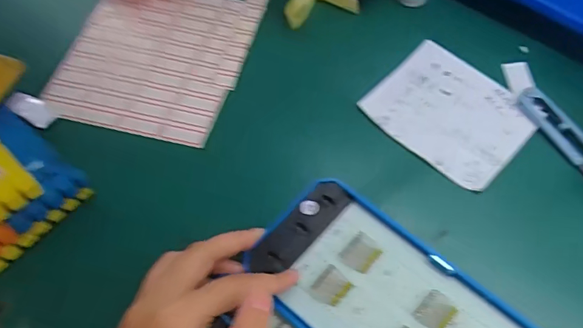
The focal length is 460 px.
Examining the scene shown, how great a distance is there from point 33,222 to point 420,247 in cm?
25.0

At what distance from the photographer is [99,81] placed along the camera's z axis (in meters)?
0.392

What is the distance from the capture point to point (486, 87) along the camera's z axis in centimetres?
35.3

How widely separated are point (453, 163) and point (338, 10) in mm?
172

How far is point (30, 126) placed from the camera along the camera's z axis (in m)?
0.367

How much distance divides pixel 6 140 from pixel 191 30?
160mm

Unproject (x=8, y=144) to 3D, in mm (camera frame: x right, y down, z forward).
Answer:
(-185, -11, 340)

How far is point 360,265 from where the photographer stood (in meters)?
0.287

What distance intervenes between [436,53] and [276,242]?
203mm

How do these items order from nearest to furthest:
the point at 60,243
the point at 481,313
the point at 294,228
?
the point at 481,313 < the point at 294,228 < the point at 60,243

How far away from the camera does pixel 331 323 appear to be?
0.271 metres

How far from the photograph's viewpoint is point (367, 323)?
0.885ft

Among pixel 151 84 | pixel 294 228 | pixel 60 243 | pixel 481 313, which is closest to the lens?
pixel 481 313

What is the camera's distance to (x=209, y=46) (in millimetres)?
406

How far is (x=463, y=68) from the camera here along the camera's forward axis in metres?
0.364

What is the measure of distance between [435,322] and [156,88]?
0.891 feet

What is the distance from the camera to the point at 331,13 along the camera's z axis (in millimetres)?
404

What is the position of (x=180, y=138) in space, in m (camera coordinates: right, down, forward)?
(-0.080, -0.018, 0.359)

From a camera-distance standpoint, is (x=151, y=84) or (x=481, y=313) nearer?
(x=481, y=313)

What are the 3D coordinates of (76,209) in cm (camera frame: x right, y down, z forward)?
(-14.5, 3.2, 34.1)

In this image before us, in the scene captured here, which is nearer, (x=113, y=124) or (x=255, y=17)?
(x=113, y=124)

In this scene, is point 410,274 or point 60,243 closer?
point 410,274

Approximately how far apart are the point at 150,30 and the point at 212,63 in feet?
0.202
